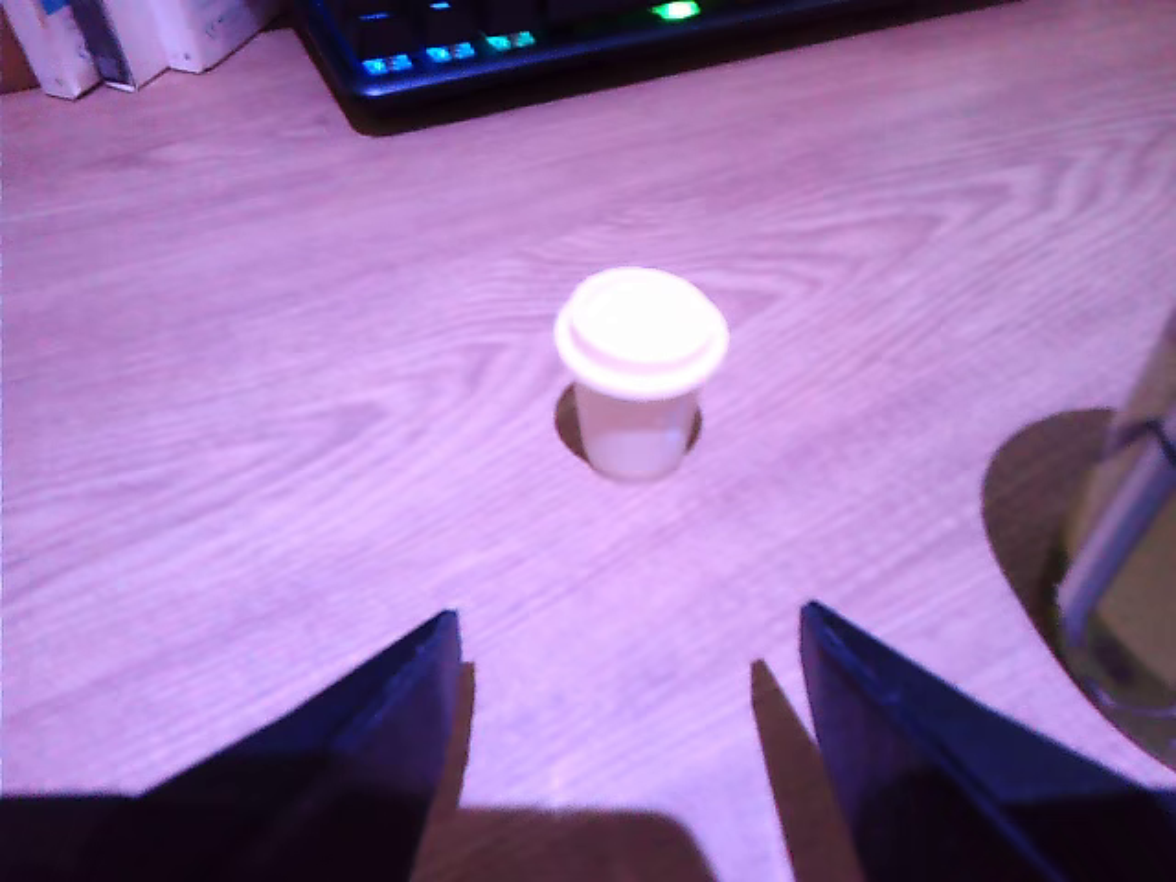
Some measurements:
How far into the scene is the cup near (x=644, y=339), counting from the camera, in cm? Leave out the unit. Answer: 16.9
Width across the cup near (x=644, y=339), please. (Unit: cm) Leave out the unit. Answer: 3.2
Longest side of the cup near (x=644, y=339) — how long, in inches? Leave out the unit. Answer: 1.9
